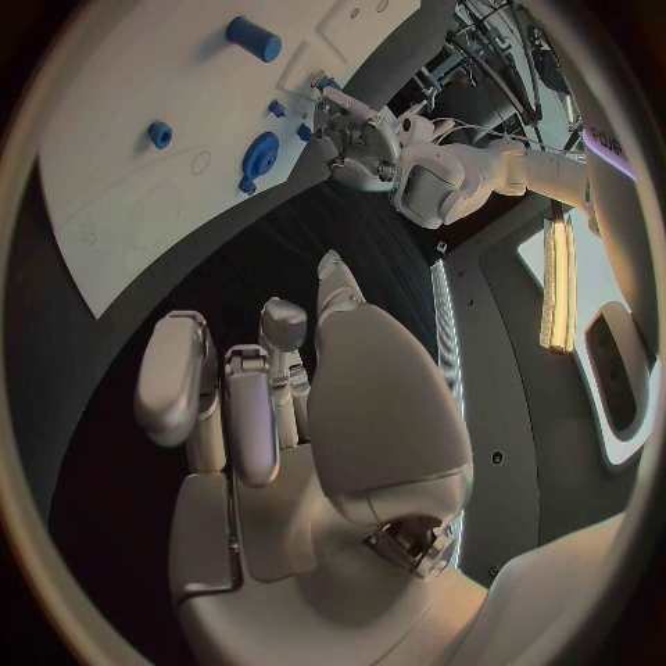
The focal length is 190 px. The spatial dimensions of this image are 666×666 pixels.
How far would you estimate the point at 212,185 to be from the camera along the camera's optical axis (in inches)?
7.00

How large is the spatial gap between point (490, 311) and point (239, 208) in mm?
2294

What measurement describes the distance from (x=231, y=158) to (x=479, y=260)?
2894 mm

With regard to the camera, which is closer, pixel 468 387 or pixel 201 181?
pixel 201 181

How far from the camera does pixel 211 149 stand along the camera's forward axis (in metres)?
0.134

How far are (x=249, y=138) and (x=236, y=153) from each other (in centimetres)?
2.2

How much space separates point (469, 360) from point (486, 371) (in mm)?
206

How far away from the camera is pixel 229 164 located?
17.7 cm

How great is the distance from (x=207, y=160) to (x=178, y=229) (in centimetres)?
7.8

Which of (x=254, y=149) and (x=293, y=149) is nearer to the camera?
(x=254, y=149)

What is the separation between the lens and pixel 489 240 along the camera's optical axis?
77.39 inches

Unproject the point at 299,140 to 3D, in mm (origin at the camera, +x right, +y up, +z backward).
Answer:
(-53, 284, -273)

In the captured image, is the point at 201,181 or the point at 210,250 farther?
the point at 210,250

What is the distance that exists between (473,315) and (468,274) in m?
0.629

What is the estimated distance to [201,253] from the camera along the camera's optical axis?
285 mm

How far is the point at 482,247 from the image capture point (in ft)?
6.618

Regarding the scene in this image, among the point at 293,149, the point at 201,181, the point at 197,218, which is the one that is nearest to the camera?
the point at 201,181

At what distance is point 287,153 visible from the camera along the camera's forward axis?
279 millimetres

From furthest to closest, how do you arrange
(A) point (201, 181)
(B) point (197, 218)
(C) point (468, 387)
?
(C) point (468, 387) > (B) point (197, 218) > (A) point (201, 181)

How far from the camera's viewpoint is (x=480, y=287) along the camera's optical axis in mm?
1781

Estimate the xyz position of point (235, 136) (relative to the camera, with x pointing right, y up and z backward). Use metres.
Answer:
(-0.103, 0.175, -0.149)

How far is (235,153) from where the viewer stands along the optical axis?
0.170m

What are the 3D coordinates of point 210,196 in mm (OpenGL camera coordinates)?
(-151, 141, -188)
